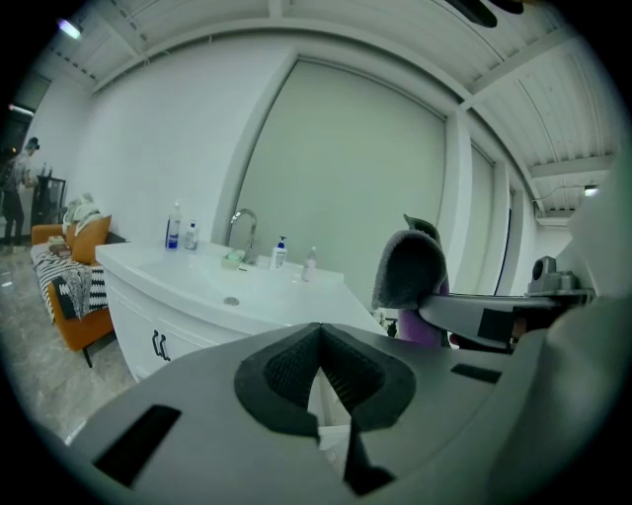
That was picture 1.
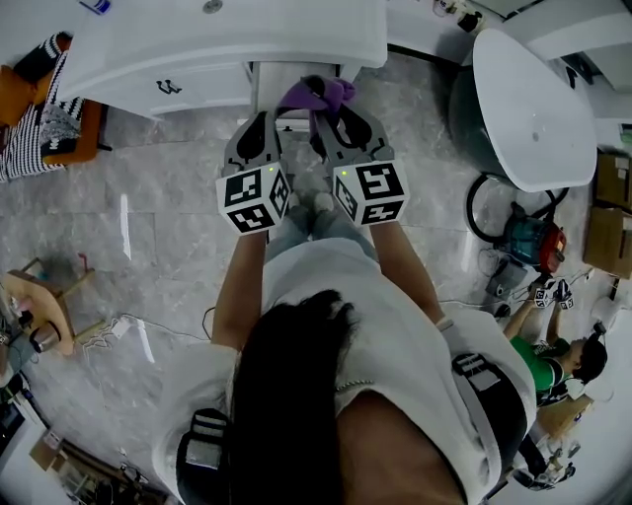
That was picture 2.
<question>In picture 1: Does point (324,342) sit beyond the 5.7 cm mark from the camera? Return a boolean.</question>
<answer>True</answer>
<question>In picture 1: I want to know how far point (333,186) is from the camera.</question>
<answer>92.5 cm.</answer>
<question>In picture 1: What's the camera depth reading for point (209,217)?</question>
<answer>69.3 cm.</answer>
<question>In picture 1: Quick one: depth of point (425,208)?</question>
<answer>103.4 cm.</answer>
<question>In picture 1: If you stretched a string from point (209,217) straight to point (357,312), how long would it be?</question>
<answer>84.5 cm.</answer>
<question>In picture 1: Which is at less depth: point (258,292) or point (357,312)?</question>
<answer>Point (357,312).</answer>
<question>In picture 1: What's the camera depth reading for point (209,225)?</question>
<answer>69.9 cm.</answer>
